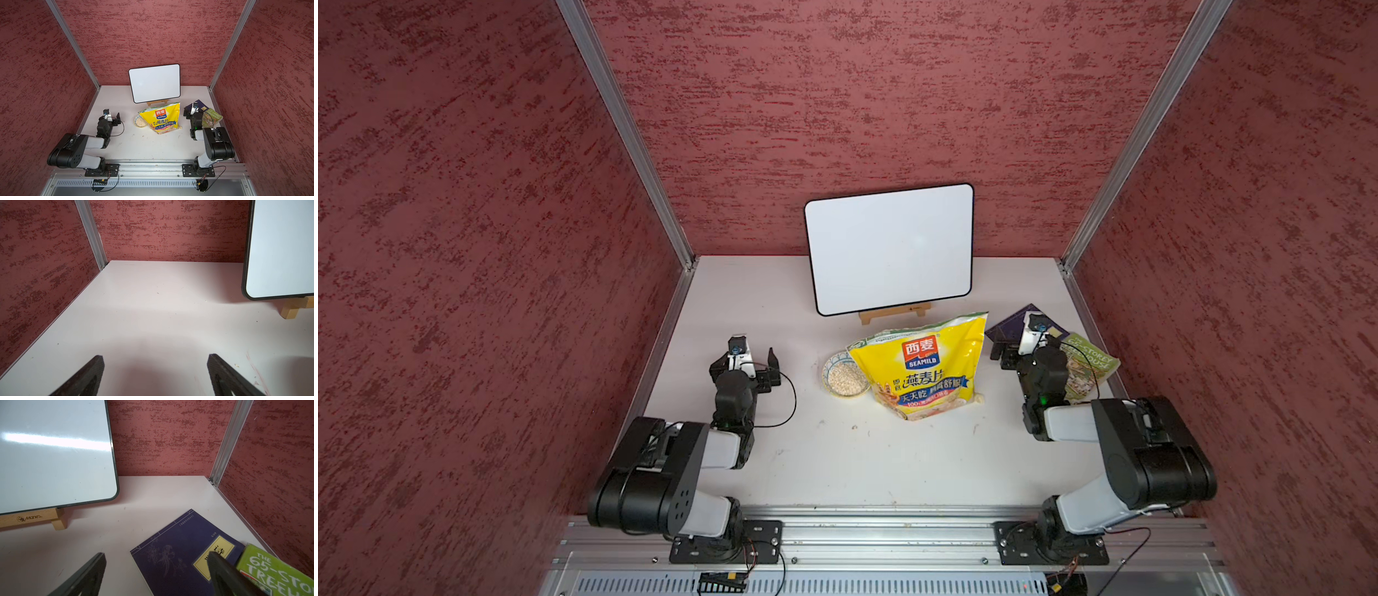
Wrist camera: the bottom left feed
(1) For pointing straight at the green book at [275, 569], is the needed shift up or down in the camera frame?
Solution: down
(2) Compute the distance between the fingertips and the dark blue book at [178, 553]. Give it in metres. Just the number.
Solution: 0.131
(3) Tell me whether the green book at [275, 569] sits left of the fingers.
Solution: No
